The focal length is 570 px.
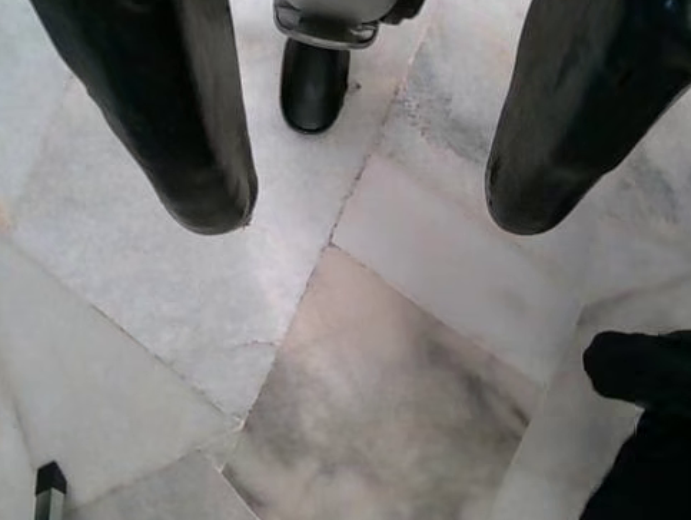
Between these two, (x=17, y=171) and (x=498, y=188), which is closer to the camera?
(x=498, y=188)

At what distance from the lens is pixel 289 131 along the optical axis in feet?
2.021

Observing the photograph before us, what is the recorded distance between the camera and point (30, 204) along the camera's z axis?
0.621 m

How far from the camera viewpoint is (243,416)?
2.097 feet

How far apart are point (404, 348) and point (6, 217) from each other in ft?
1.516

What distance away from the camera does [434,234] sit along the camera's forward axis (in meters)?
0.631

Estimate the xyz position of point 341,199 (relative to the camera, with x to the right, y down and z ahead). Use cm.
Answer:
(-0.4, -6.7, 62.5)

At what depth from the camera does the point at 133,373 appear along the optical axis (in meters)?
0.632

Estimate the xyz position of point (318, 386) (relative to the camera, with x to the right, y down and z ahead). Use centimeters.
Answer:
(-3.0, 14.3, 64.1)

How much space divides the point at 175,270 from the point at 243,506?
11.11 inches

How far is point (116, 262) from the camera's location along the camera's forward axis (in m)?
0.626

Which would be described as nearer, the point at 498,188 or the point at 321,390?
the point at 498,188

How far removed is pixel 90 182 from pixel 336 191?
26.8cm

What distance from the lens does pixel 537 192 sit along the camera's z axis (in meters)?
0.085

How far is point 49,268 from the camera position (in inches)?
24.63

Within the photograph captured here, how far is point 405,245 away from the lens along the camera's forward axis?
632 millimetres

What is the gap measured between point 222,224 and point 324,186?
0.534 metres

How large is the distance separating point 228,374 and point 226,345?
3.3 centimetres

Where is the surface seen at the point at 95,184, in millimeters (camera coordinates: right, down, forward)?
(-272, -83, 620)

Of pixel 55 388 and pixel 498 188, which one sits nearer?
pixel 498 188

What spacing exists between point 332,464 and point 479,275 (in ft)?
0.904
